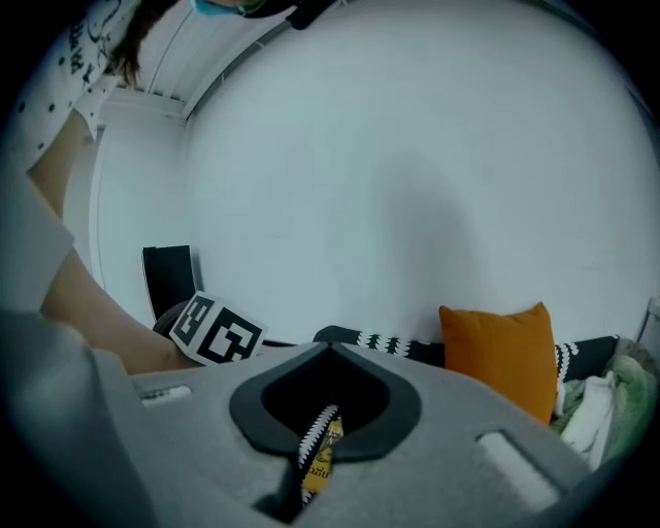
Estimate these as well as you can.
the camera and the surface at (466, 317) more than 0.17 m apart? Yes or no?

yes

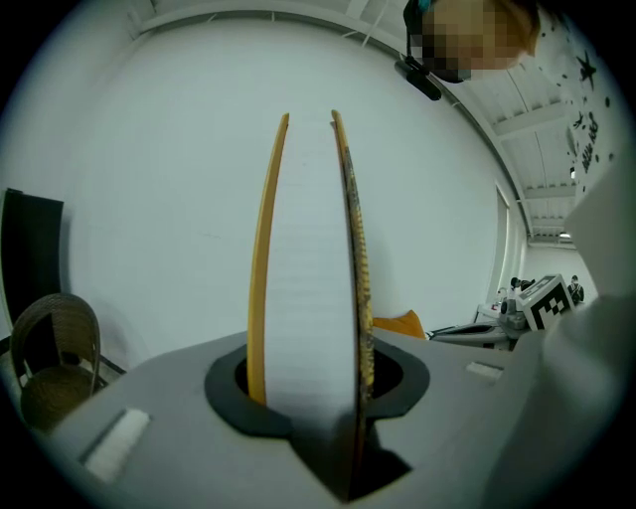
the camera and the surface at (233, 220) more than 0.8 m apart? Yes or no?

no

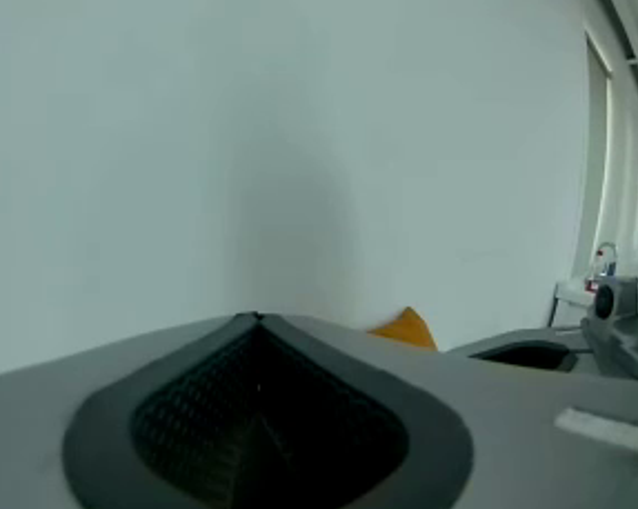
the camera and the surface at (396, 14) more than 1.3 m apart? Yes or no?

no

